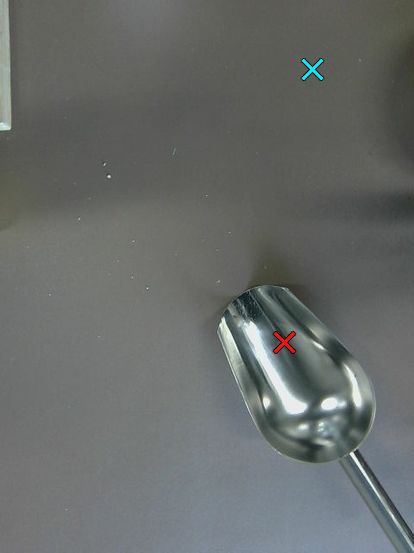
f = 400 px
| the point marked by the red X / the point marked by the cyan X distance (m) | 0.231 |
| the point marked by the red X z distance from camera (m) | 0.329 |
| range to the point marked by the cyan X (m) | 0.337 |
